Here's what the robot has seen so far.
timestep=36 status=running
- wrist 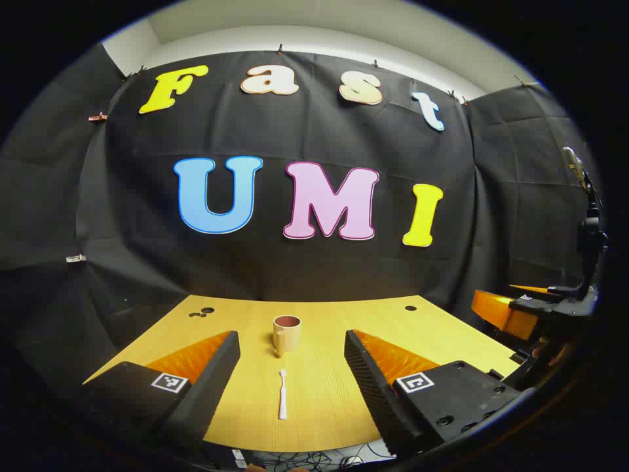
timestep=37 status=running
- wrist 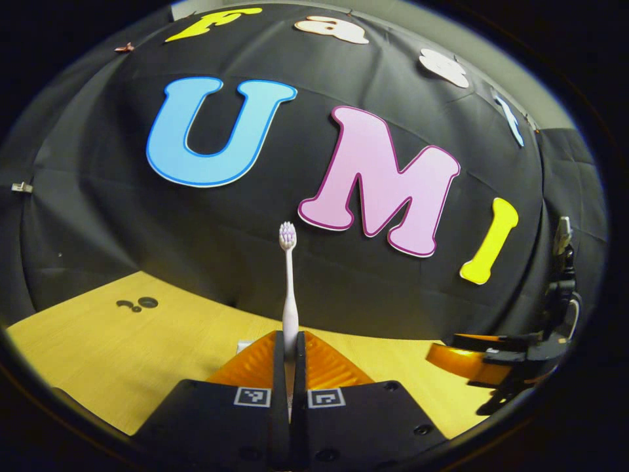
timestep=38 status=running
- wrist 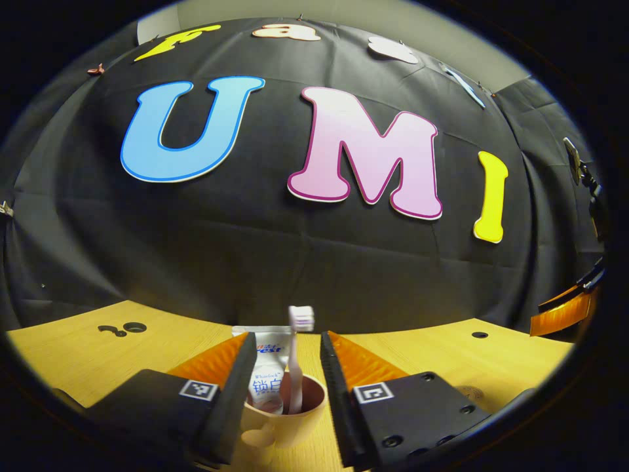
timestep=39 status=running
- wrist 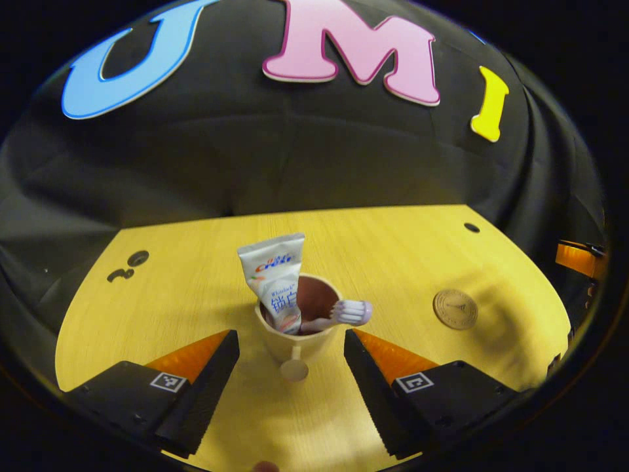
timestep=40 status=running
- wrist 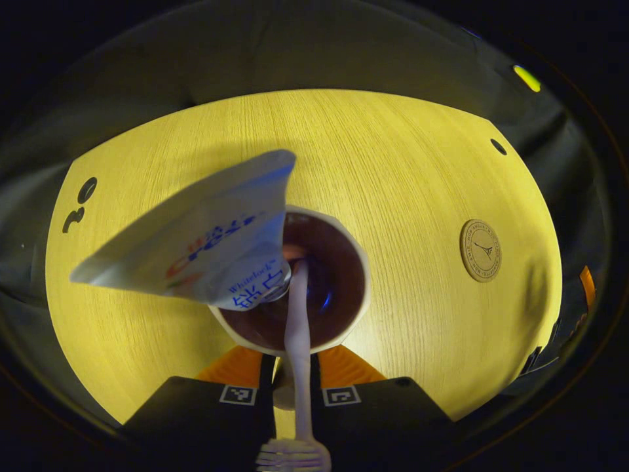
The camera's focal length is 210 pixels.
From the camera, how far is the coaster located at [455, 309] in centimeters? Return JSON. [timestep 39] {"answer_cm": 25.8}
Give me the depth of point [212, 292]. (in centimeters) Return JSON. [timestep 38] {"answer_cm": 39.2}
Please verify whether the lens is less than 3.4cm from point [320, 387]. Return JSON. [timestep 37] {"answer": false}
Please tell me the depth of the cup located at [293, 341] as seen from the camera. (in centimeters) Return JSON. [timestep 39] {"answer_cm": 14.1}
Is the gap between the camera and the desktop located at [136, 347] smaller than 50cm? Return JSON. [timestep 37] {"answer": true}
